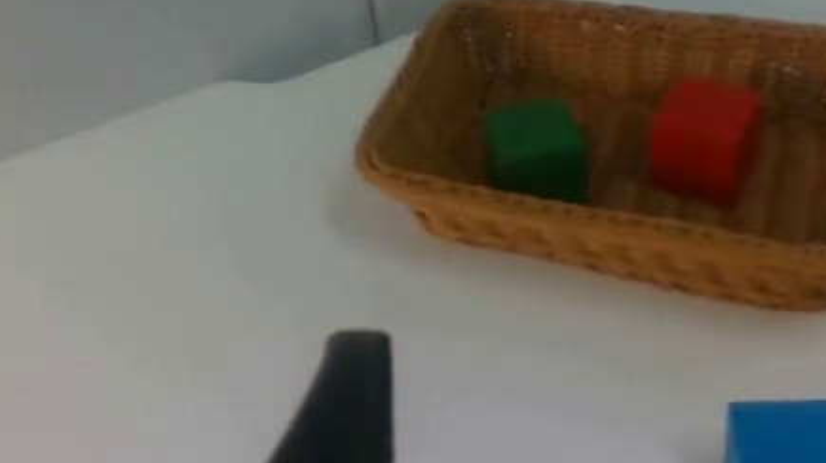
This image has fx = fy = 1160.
the red cube at (705, 129) aperture needed: 6.4 centimeters
the red cube at (705, 129) distance to camera: 64.6 centimeters
lens-to-green cube at (536, 139) distance: 65.9 centimeters
